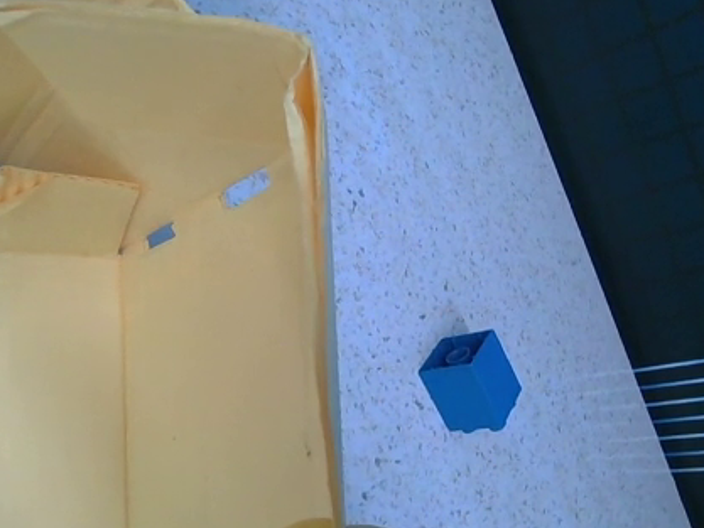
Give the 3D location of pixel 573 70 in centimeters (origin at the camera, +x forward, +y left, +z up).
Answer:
(52.8, -17.2, 15.0)

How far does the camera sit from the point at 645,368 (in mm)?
588

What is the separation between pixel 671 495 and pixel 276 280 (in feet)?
1.89

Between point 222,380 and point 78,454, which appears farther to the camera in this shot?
point 78,454

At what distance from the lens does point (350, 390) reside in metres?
0.29

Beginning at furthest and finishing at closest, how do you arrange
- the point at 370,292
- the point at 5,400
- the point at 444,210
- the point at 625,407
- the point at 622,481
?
1. the point at 625,407
2. the point at 622,481
3. the point at 444,210
4. the point at 370,292
5. the point at 5,400

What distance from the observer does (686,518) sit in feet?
1.96

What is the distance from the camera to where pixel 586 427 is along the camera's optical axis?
0.47 m

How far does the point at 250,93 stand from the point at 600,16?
1.531 feet

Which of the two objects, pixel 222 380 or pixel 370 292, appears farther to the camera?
pixel 370 292

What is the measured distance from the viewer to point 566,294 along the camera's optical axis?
19.59 inches

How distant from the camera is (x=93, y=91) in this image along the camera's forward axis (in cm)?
11.5

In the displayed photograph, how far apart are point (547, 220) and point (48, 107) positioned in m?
0.43

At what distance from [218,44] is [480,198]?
1.122 feet

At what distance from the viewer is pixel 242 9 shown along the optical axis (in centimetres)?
29.7

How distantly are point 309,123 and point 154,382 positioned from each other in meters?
0.11

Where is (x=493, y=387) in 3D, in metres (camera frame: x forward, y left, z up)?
(0.323, -0.070, -0.061)

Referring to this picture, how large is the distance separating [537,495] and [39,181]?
346 millimetres

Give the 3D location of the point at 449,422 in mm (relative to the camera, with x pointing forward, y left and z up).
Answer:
(337, -50, -82)

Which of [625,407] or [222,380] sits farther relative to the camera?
[625,407]

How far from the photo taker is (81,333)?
0.18m

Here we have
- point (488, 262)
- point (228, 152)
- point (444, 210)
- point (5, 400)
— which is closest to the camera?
point (228, 152)

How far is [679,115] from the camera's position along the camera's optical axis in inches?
19.75
